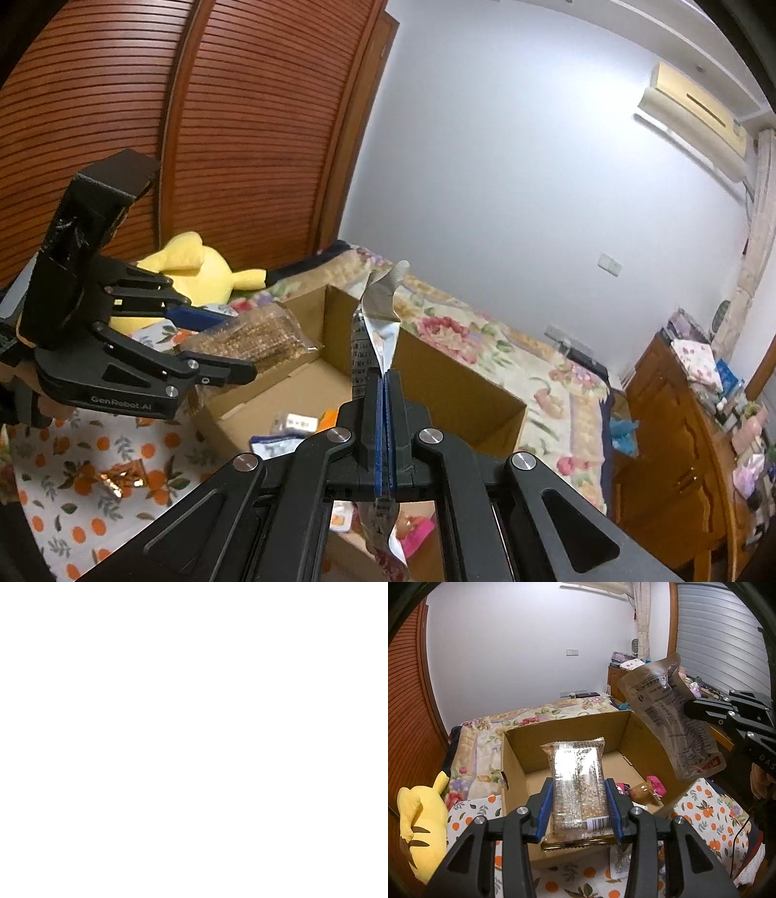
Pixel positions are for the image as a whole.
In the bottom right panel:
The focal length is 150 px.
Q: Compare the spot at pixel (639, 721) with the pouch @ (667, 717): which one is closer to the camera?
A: That would be the pouch @ (667, 717).
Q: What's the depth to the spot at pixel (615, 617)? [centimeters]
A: Looks like 154.6 centimeters.
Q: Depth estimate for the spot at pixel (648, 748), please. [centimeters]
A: About 31.8 centimeters.
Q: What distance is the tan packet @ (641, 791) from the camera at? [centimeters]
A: That's 27.5 centimeters.
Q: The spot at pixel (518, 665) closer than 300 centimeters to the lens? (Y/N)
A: Y
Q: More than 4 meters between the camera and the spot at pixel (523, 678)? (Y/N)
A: N
